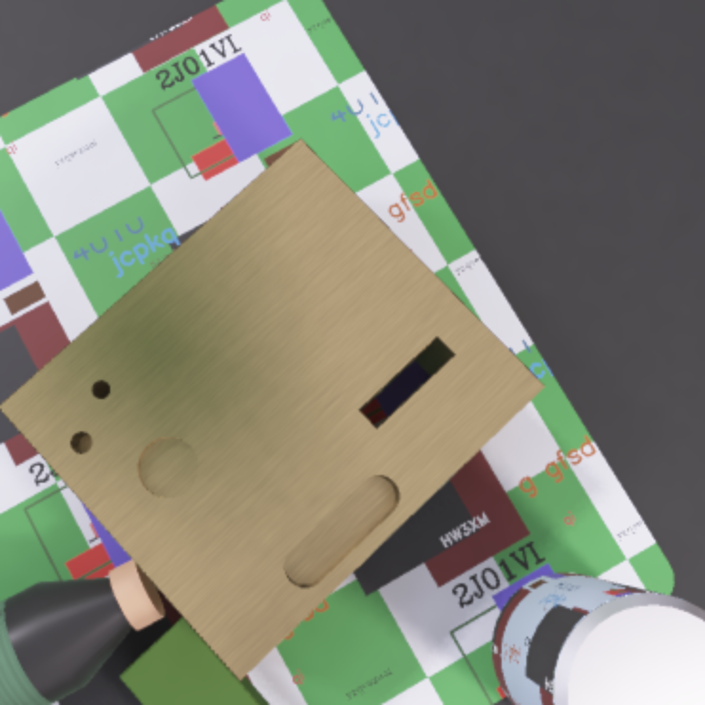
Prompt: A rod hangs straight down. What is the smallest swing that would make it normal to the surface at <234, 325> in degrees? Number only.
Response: 0

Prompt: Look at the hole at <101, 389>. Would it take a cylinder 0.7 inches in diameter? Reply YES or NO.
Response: NO

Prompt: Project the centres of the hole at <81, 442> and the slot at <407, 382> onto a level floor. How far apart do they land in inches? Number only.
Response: 5.6

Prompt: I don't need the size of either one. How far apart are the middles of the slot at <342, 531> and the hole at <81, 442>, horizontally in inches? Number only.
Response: 4.6

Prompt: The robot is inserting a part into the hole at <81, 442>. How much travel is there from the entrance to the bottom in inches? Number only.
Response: 0.6

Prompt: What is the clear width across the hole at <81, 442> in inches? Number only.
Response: 0.4

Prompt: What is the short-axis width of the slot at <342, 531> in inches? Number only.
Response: 0.7

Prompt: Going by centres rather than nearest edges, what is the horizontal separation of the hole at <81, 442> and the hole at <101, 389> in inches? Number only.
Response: 0.9

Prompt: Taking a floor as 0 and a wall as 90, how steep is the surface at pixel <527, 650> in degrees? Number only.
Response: 90

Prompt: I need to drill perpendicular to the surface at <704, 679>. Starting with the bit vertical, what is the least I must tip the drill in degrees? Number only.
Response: 0

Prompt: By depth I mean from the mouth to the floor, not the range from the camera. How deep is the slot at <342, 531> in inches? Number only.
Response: 0.7

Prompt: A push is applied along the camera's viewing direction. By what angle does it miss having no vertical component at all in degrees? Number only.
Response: 80

